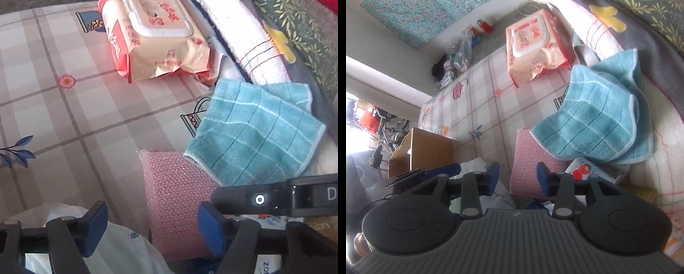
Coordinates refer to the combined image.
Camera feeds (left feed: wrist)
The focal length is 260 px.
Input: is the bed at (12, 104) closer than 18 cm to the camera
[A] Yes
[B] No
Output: B
